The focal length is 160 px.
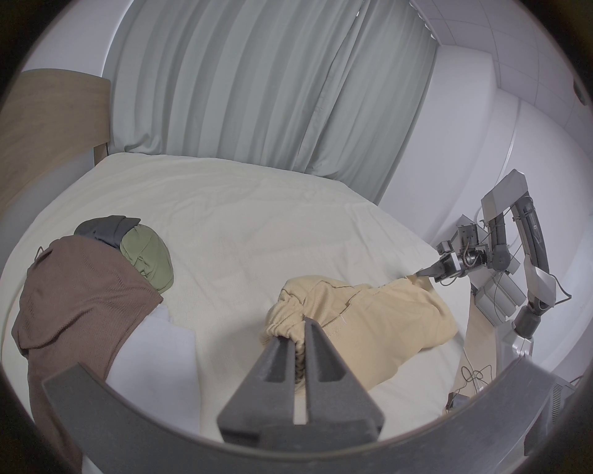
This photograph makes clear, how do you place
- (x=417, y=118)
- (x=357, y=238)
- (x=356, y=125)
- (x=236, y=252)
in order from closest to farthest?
(x=236, y=252), (x=357, y=238), (x=356, y=125), (x=417, y=118)

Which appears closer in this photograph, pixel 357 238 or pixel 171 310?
pixel 171 310

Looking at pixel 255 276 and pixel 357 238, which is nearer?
pixel 255 276

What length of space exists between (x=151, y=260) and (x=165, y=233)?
0.119 metres

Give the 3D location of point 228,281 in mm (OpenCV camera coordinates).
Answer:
(-123, 80, 270)

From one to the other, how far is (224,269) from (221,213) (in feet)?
0.681

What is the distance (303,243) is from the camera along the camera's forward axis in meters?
0.442

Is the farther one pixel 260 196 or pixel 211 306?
pixel 260 196

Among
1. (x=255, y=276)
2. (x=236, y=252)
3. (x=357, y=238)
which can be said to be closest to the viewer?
(x=255, y=276)

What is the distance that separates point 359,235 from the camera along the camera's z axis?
59.5 cm

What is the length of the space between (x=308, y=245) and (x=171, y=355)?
1.232ft

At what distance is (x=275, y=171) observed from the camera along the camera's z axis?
1086 millimetres

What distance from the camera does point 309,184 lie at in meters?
1.056

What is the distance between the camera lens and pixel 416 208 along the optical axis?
66.30 inches

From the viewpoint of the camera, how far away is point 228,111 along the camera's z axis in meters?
0.823

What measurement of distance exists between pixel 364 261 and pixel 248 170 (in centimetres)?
81.6

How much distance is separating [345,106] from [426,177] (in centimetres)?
129.5

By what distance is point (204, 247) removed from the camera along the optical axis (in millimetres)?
312

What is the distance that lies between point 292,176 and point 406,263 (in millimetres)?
899

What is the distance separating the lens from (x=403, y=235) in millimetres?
817

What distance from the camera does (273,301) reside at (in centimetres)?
27.0

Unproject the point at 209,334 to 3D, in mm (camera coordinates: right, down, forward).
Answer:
(-121, 137, 187)

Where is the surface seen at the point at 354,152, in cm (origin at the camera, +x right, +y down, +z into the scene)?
(57.4, -84.3, 142.7)
